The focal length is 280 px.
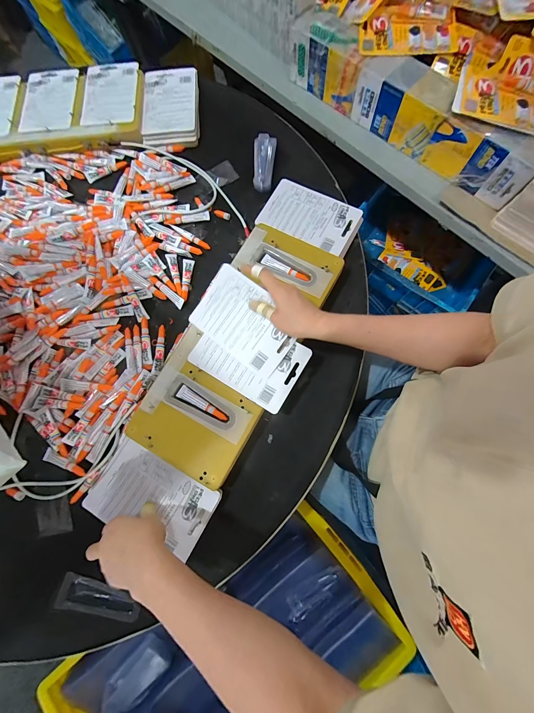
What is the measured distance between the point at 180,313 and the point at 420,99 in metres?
0.576

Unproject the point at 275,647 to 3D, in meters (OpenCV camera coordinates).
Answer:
(0.008, 0.268, 0.256)

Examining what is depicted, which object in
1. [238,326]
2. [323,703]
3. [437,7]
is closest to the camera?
[323,703]

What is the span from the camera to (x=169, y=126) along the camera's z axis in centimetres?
60.0

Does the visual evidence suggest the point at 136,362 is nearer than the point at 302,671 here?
No

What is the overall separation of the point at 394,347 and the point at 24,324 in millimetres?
619

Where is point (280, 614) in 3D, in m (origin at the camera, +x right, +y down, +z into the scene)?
(0.025, 0.471, 0.507)

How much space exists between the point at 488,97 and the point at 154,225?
63.2cm

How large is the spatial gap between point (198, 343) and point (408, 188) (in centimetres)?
51.8

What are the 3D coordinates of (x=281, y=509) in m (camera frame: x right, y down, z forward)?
(0.022, 0.230, 0.419)

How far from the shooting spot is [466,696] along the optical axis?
6.38 inches

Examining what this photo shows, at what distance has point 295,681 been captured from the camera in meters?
0.235

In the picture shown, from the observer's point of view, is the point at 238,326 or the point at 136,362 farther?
the point at 136,362

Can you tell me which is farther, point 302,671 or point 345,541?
point 345,541

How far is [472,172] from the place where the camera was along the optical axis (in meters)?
0.504

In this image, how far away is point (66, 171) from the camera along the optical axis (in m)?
0.602

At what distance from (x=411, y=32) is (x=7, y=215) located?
0.877 m

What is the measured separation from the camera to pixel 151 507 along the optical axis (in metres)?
0.394

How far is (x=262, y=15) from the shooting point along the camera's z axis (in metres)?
0.603

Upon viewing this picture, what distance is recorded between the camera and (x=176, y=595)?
0.267 metres

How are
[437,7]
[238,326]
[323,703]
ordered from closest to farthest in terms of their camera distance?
[323,703], [238,326], [437,7]

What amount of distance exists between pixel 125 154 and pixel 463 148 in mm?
666

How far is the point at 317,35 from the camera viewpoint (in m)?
0.547
